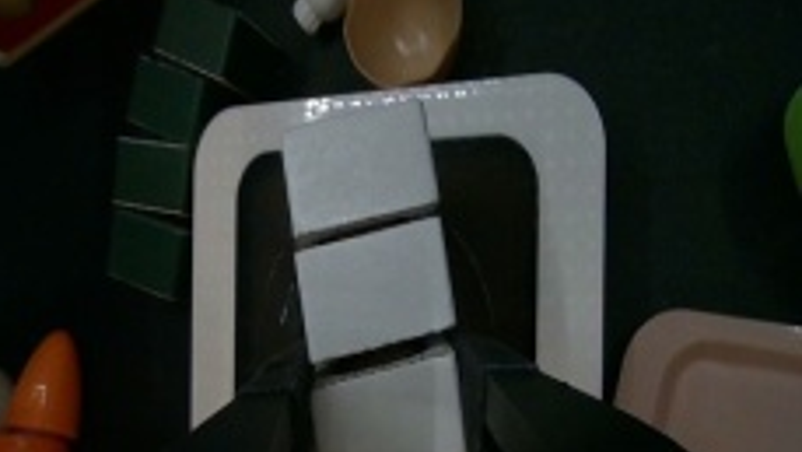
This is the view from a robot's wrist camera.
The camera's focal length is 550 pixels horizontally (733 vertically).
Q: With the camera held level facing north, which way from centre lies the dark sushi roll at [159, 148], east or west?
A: west
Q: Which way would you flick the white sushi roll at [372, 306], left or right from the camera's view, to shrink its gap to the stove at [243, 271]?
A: left
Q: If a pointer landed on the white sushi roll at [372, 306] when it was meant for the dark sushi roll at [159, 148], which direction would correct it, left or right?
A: left
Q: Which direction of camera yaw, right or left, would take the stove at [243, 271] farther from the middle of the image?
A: right
